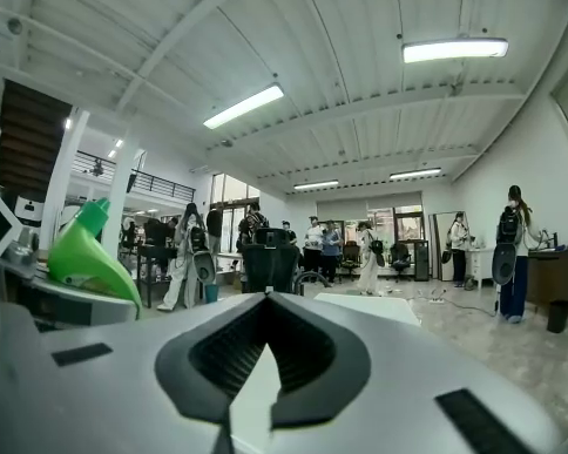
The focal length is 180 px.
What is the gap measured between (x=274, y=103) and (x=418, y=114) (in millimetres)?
2254

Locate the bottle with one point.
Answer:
(89, 255)

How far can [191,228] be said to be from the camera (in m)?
2.229

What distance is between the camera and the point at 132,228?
163.10 inches

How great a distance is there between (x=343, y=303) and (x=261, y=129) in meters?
2.775

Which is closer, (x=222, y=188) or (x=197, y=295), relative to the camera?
(x=197, y=295)

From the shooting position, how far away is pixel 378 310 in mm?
1195

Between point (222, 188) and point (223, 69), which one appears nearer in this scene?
point (223, 69)

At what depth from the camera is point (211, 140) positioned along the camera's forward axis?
3.001 metres

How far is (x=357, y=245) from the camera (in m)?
5.302

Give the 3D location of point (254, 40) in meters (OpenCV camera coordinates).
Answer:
(-0.250, -1.829, 1.179)

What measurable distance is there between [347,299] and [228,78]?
8.872 feet

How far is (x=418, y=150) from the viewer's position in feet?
10.402

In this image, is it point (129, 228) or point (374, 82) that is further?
point (129, 228)

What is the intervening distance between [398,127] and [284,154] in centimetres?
226.7

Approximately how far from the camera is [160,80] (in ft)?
4.807

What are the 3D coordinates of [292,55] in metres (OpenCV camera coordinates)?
(0.141, -1.795, 1.385)

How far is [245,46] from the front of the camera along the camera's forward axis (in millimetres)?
1235
